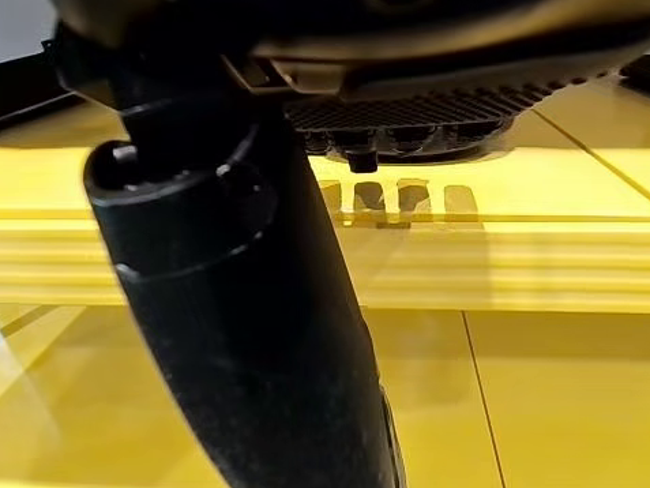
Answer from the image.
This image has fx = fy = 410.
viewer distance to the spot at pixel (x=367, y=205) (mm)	187
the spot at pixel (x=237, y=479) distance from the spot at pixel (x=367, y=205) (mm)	125
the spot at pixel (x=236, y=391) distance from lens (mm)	75
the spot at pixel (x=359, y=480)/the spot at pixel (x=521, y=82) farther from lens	spot at pixel (x=359, y=480)
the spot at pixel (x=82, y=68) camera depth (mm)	65
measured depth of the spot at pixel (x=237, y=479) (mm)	87
